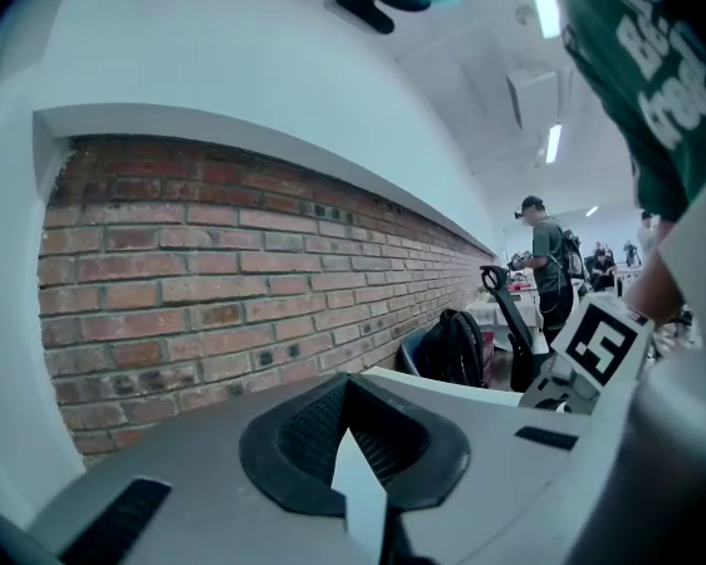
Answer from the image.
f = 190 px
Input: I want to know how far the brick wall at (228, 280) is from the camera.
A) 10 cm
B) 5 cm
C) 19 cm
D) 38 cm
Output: D) 38 cm
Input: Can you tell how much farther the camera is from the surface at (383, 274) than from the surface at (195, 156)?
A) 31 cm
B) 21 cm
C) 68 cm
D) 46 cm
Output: D) 46 cm
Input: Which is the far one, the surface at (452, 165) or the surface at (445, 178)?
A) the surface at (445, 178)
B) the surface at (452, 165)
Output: B) the surface at (452, 165)
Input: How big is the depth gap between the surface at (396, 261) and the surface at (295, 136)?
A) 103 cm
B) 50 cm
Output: B) 50 cm
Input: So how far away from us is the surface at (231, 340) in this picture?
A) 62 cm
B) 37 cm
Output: B) 37 cm
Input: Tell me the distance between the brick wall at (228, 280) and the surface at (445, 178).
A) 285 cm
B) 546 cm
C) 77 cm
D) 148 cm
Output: D) 148 cm
